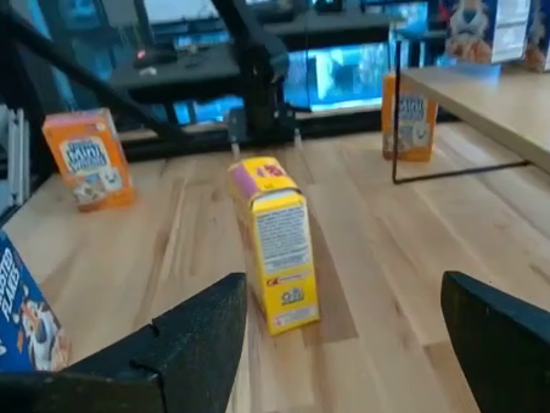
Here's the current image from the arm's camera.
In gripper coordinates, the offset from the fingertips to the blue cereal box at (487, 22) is 16 centimeters to the right, 10 centimeters up and 32 centimeters forward.
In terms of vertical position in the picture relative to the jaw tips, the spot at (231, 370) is further down.
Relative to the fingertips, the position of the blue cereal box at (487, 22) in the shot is higher.
